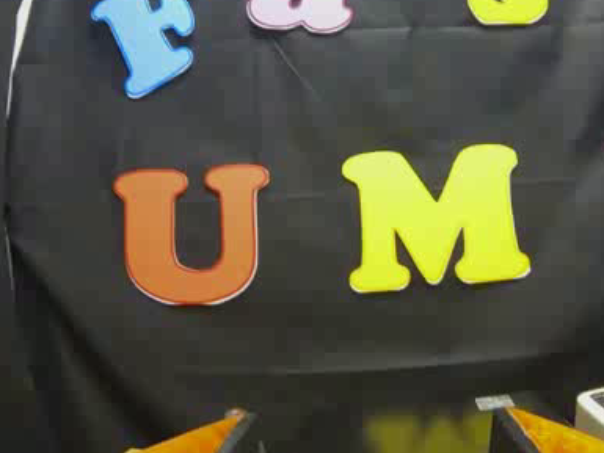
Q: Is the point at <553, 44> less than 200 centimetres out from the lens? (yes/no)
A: Yes
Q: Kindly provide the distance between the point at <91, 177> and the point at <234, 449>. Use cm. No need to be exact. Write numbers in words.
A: Ninety-four centimetres
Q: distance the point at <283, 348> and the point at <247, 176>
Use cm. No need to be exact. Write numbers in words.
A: Thirty-six centimetres
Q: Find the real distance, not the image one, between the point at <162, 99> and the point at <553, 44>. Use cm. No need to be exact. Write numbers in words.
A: Eighty-one centimetres
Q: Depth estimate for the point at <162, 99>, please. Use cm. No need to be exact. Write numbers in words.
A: Ninety-seven centimetres
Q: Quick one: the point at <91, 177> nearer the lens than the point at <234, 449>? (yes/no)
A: No
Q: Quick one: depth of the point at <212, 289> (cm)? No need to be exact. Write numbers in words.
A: Ninety-two centimetres
